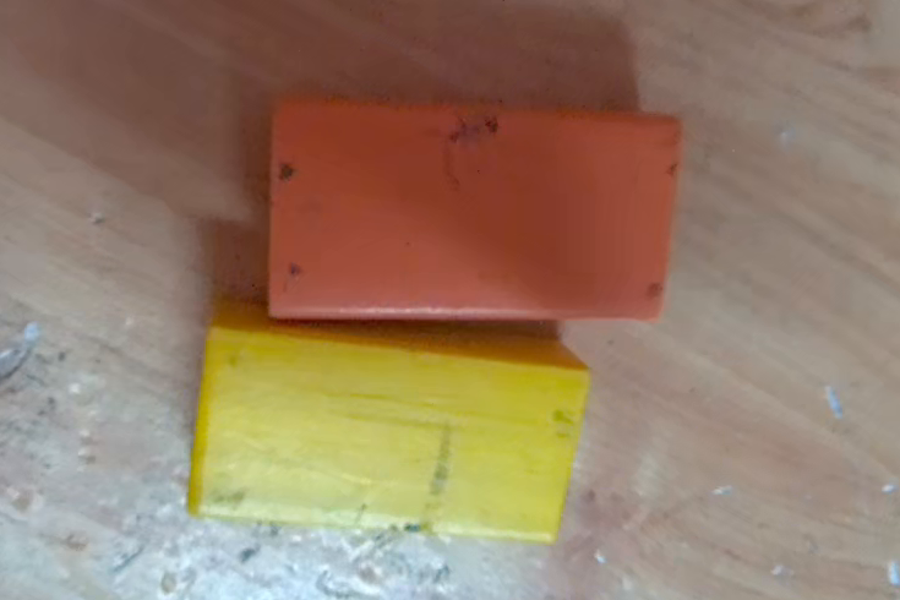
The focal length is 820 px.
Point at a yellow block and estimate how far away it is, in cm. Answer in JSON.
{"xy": [355, 426], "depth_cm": 12.4}
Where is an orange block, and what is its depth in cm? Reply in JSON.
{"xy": [437, 212], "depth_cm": 11.9}
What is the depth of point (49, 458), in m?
0.132
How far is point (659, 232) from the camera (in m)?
0.124
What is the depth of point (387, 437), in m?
0.125
